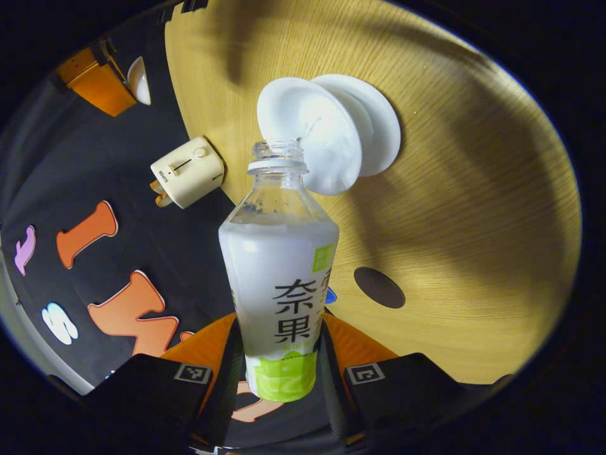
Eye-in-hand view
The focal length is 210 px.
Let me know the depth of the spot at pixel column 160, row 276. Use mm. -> Close to 455 mm.
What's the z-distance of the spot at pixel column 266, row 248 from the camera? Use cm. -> Close to 7.6 cm.
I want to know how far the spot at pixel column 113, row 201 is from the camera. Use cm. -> Approximately 45.4 cm.
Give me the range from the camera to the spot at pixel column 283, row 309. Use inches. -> 3.3 in from the camera.
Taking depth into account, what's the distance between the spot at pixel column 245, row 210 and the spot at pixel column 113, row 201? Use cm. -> My estimate is 72.0 cm.
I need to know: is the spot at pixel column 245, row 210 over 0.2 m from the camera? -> No.
